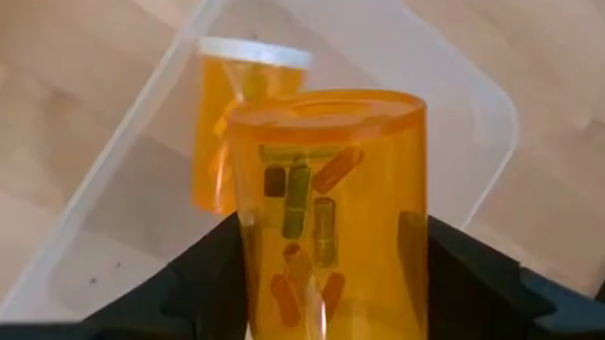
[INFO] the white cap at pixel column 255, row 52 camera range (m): 0.18
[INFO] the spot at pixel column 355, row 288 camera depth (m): 0.08
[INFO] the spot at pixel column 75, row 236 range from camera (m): 0.19
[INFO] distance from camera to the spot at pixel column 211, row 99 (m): 0.18
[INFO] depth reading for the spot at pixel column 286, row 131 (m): 0.07
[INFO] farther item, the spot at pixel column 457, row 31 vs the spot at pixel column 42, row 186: spot at pixel column 457, row 31
